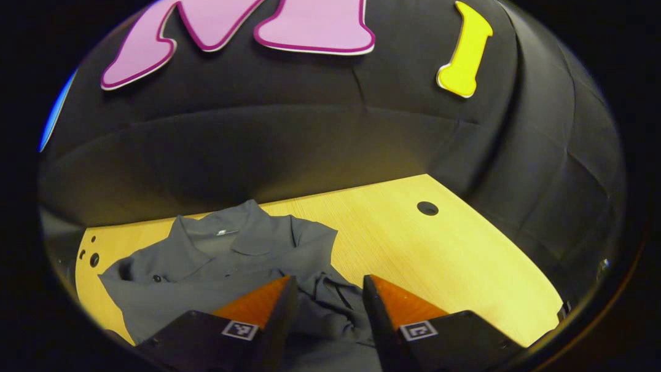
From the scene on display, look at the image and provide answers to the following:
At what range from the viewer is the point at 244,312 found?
7.5 cm

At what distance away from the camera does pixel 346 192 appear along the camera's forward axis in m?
0.443

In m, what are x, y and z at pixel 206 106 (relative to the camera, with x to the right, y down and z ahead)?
(-0.153, -0.113, 0.191)

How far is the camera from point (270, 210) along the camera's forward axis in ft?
1.253

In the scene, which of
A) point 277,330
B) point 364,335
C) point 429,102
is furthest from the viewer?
point 429,102

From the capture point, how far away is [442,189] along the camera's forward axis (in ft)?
1.592

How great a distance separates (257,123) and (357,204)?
273 mm

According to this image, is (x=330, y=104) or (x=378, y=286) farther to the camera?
(x=330, y=104)

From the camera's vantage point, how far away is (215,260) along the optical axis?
275 millimetres

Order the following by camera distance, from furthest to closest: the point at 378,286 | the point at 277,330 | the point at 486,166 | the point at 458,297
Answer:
the point at 486,166 > the point at 458,297 > the point at 378,286 > the point at 277,330

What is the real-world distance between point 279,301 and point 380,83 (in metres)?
0.313

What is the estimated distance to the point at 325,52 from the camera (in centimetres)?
18.9

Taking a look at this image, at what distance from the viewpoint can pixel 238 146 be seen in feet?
0.844

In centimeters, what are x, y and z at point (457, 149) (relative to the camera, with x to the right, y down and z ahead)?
(35.7, -11.9, 46.4)

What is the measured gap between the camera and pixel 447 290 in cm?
23.9

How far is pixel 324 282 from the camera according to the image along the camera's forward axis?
0.250 m

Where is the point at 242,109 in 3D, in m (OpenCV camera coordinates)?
(-0.112, -0.112, 0.216)

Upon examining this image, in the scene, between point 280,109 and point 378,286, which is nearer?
point 378,286

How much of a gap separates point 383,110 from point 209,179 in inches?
12.36

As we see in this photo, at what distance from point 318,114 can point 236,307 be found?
0.881 feet

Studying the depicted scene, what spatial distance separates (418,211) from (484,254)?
19.4cm

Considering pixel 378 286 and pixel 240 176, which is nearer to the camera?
pixel 378 286

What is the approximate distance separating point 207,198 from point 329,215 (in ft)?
0.788
